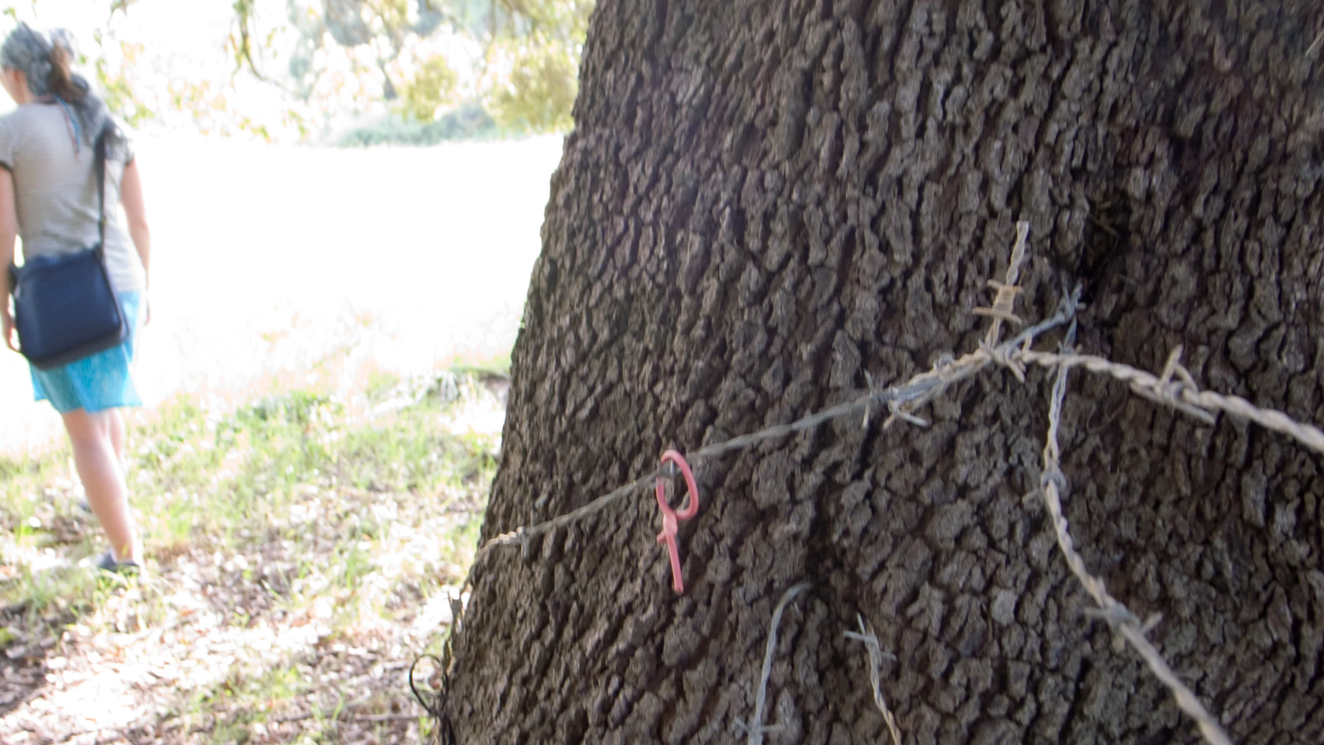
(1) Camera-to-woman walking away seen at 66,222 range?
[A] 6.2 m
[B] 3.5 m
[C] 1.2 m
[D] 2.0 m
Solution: [B]
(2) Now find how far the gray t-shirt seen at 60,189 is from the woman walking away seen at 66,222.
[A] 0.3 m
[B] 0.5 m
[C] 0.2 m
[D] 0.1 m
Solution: [D]
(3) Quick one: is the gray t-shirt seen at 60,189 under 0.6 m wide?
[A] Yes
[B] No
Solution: [A]
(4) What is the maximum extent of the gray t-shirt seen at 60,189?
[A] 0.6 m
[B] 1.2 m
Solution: [A]
